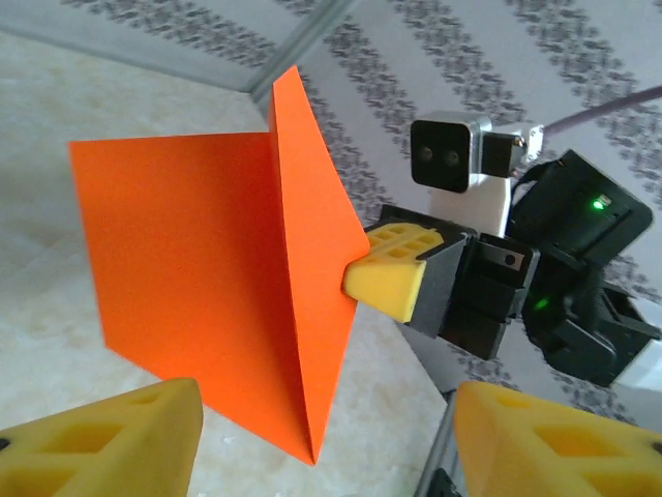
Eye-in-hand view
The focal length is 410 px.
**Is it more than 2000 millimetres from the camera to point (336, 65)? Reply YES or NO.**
NO.

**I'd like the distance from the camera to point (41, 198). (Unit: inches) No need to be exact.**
Close to 14 inches.

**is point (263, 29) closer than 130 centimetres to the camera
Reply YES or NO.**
YES.

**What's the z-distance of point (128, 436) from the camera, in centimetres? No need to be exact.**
It's roughly 7 centimetres from the lens.

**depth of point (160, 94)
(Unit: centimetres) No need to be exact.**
Roughly 59 centimetres.

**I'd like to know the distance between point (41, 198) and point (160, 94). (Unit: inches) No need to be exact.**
About 11 inches, straight-line.

